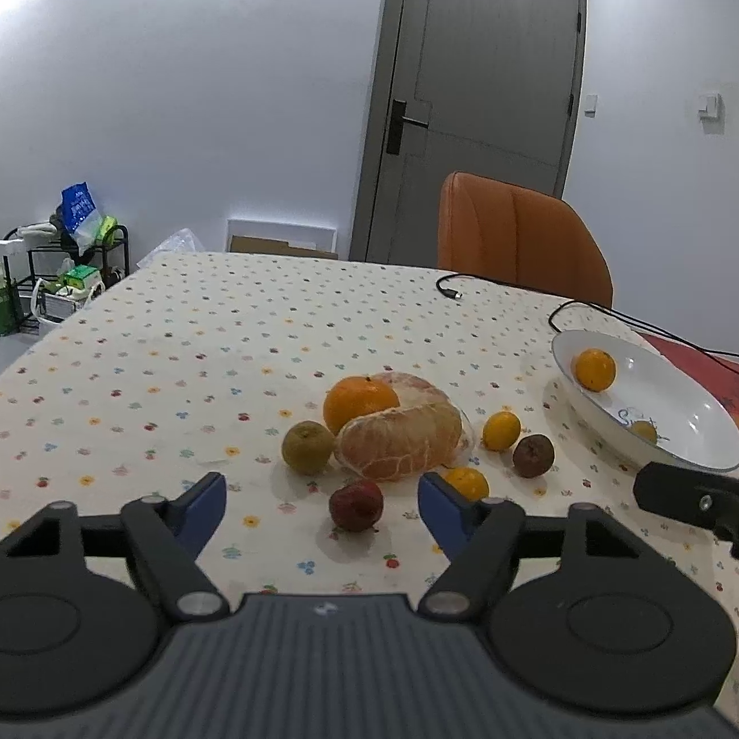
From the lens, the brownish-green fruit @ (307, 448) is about 0.21 metres away.
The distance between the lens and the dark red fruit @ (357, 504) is 0.18 metres.
